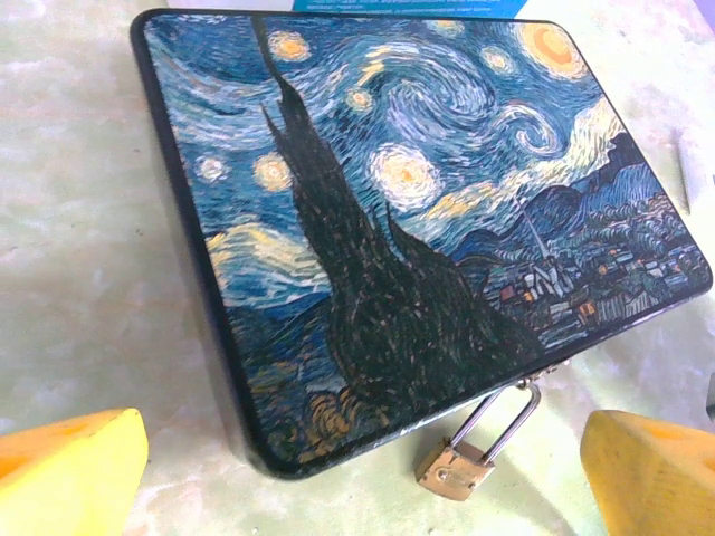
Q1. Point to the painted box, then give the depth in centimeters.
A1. <391, 223>, 17 cm

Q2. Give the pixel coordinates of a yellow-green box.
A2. I can't find the yellow-green box in this picture.

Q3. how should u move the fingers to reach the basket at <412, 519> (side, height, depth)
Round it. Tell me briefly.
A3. I can't spot any basket.

